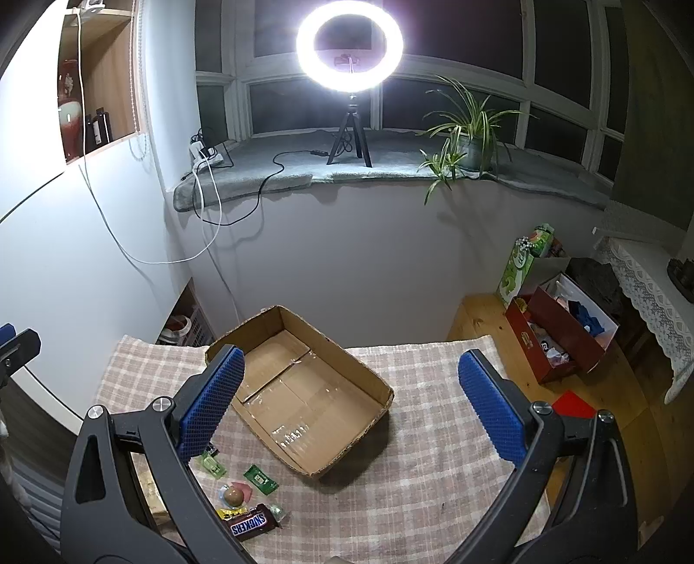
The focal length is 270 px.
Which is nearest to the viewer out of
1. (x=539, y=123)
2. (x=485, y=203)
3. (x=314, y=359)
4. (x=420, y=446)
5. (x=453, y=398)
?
(x=420, y=446)

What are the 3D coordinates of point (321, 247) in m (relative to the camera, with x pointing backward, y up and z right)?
(-0.774, 0.077, -0.078)

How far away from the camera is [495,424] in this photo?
0.072 metres

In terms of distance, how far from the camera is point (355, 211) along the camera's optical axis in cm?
70.7

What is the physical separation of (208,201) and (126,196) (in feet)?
0.808

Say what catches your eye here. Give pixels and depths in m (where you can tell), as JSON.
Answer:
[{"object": "round sweet", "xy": [233, 496]}, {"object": "checked tablecloth", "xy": [412, 434], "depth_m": 0.328}, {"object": "tripod", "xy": [357, 126], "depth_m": 0.633}, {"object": "empty cardboard box", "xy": [299, 390], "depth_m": 0.386}, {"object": "green candy", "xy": [260, 478], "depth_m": 0.271}, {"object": "potted plant", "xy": [470, 134], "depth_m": 0.565}]

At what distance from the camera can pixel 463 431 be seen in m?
0.321

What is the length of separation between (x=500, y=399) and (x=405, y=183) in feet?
2.156

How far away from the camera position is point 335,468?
29.2cm

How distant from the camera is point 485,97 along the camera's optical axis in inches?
42.08

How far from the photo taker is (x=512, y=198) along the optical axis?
2.205 ft

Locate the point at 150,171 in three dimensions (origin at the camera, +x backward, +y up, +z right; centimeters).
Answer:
(-55.3, 28.7, -55.2)

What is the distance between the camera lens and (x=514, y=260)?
2.561ft

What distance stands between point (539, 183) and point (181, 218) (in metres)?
1.133

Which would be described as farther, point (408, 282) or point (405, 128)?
point (405, 128)

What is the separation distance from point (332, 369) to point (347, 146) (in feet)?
2.114

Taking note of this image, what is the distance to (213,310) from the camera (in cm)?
92.9

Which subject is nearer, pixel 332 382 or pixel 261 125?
pixel 332 382
